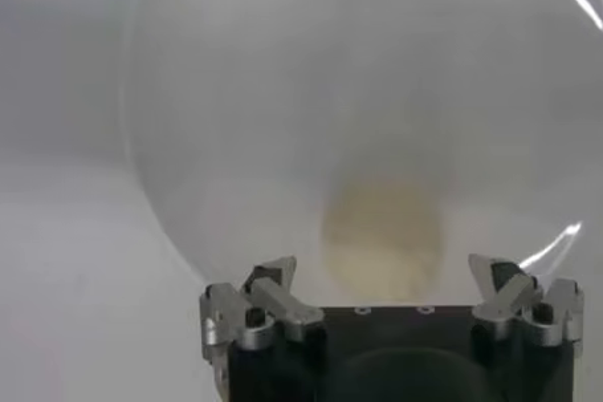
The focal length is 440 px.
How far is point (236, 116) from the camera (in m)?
0.263
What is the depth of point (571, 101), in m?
0.312
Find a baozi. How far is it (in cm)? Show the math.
Position in the image: (383, 235)
Opposite edges: (321, 238), (443, 238)
Apparent size = 443 − 321 = 122 px
Physical size ≈ 8.4 cm
Depth = focal length × physical size ÷ apparent size = 440 × 8.4 ÷ 122 = 30.3 cm
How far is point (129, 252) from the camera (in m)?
0.260
